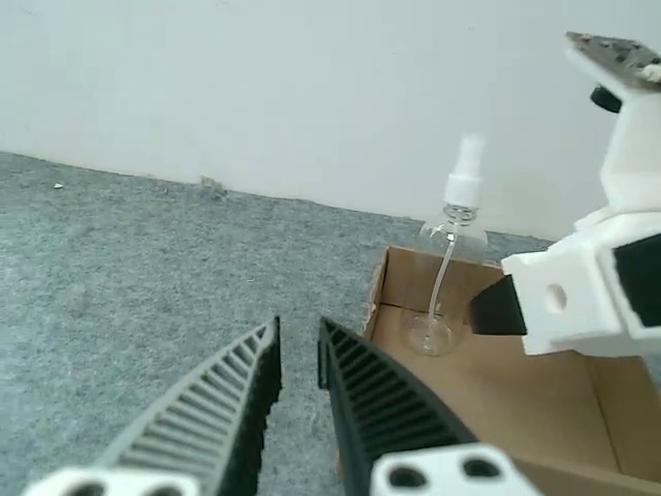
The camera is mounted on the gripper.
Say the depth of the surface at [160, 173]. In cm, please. about 54.8 centimetres
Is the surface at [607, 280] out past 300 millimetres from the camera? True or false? false
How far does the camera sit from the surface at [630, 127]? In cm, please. about 15.5 centimetres
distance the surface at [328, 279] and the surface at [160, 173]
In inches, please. about 10.6 inches
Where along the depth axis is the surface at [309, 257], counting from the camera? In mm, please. about 432 millimetres
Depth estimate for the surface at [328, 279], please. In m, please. about 0.407 metres
